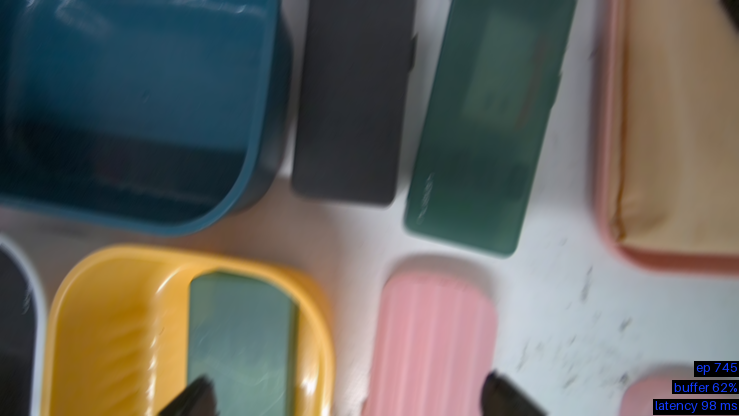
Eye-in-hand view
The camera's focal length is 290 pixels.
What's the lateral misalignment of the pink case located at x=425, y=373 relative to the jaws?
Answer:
right by 5.1 centimetres
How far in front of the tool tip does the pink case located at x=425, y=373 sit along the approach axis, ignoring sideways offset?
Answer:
7.2 centimetres
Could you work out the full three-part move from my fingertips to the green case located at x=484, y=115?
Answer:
right by 8.1 centimetres; up by 6.3 centimetres; forward by 12.4 centimetres
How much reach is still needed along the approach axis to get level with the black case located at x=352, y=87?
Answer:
13.7 centimetres
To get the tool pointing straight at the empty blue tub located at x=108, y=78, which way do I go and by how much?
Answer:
left by 18.3 centimetres; up by 8.1 centimetres
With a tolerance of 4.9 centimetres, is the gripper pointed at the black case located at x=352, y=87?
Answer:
no
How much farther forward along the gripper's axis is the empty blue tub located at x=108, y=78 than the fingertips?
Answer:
18.1 centimetres
